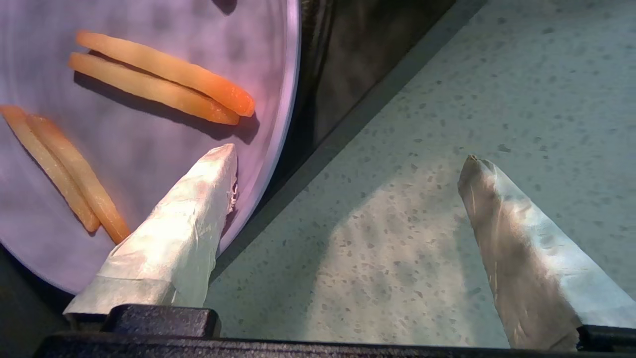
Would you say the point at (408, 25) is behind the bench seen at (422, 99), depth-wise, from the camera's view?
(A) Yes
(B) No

B

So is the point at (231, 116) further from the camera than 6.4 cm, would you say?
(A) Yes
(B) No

A

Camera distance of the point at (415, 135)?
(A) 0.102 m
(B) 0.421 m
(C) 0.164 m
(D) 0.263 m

C

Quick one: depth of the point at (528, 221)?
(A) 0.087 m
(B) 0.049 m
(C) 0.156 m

A

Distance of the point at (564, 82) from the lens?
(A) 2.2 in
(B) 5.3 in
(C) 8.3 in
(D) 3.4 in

B

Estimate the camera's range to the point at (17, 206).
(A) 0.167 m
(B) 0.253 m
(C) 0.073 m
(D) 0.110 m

A

